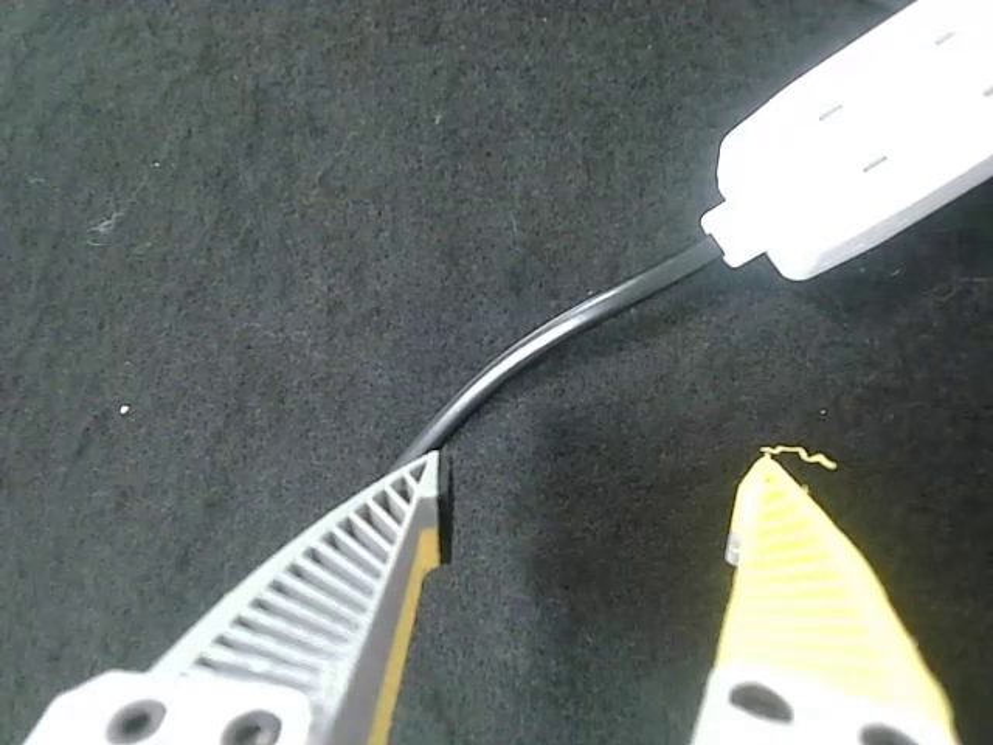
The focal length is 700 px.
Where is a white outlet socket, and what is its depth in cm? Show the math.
Position in the image: (854, 154)
Opposite edges: (817, 65), (915, 222)
Span in pixels = √((915 − 817)² + (222 − 65)²) = 185 px
True span ≈ 3.2 cm
Depth = focal length × true span / span in pixels = 700 × 3.2 / 185 = 12.1 cm
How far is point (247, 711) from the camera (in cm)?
7.2
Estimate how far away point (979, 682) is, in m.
0.118
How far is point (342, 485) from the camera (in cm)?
15.6
